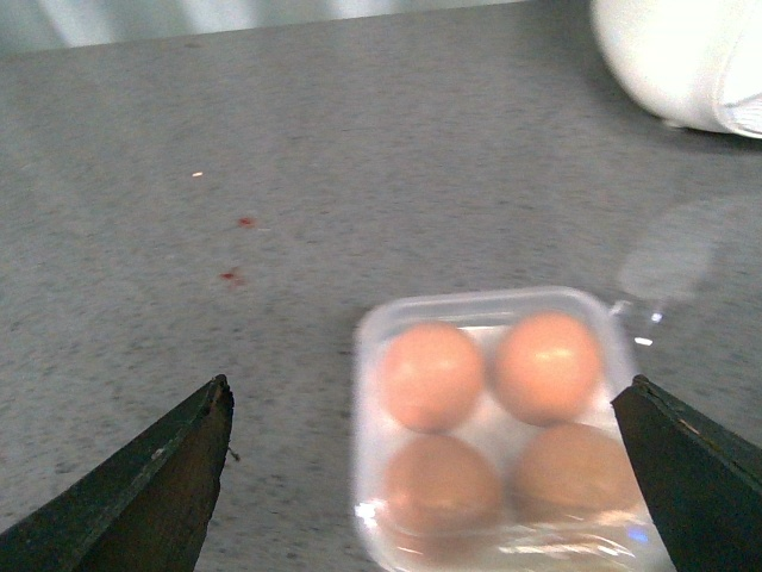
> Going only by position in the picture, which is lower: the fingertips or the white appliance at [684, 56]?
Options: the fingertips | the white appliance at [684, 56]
the fingertips
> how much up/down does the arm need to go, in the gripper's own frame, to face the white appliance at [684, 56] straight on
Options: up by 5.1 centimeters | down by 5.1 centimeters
up by 5.1 centimeters
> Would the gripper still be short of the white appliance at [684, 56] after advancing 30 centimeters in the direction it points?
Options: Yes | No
No
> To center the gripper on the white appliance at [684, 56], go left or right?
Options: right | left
right
